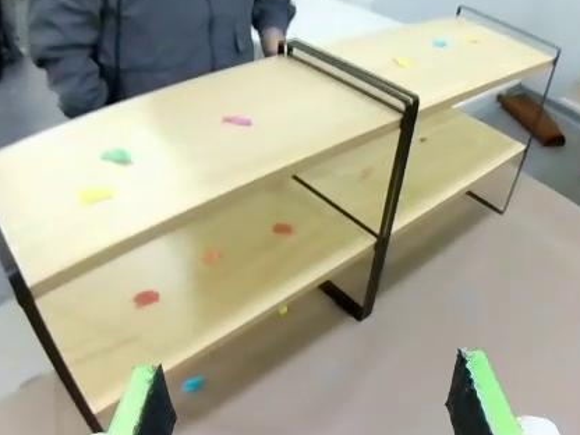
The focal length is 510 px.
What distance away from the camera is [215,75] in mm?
568

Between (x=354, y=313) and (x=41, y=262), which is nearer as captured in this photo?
(x=41, y=262)

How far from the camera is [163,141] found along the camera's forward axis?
1.497 feet

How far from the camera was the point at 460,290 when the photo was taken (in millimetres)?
784

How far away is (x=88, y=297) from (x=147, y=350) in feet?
0.341

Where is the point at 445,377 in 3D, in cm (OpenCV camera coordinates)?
(21.6, 22.1, 65.7)

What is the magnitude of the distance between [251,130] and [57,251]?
0.215 metres

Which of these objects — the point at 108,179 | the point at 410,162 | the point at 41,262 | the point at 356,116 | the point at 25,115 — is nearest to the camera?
the point at 41,262

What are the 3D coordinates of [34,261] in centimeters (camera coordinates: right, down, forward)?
(-18.7, 3.0, 33.6)

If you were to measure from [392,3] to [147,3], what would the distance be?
5.025ft

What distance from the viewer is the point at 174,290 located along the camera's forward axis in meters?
0.551

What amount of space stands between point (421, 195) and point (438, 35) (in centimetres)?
25.6

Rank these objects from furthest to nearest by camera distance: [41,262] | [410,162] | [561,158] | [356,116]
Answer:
[561,158] > [410,162] > [356,116] > [41,262]

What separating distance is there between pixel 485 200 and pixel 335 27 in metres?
1.014

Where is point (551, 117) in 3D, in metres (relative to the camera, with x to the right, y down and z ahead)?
(1.719, -0.678, 2.997)

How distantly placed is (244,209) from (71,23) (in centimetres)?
44.6

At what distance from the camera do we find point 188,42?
0.883 m

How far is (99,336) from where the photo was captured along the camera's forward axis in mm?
496

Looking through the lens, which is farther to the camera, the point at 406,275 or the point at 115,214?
the point at 406,275

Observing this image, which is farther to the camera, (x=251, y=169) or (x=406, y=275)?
(x=406, y=275)

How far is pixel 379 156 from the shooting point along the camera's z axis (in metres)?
0.778

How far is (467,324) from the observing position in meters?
0.730

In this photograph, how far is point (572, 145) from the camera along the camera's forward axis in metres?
2.826
